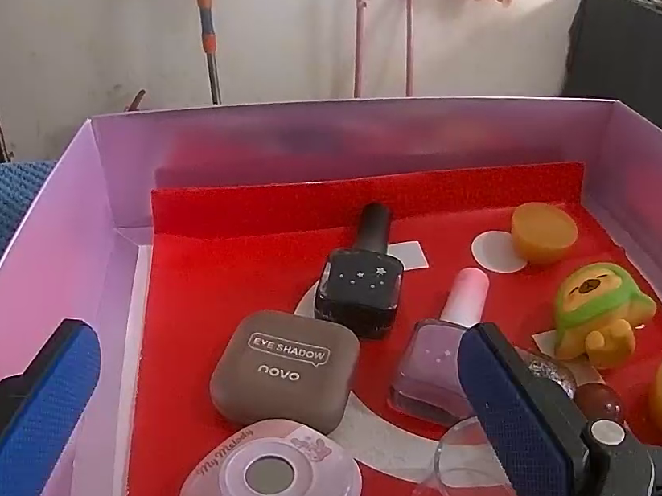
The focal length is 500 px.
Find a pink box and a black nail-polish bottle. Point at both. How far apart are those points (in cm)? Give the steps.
Pink box: at (76, 256), depth ≈ 19.8 cm
Black nail-polish bottle: at (358, 293), depth ≈ 19.3 cm
Offset in the image plane ≈ 11.8 cm
Depth offset = 19.8 - 19.3 = 0.5 cm
Total distance = √(offset in the image plane² + depth offset²) = √(11.8² + 0.5²) = 11.8 cm
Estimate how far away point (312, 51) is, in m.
1.31
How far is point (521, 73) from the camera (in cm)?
140.2
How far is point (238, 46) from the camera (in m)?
1.28
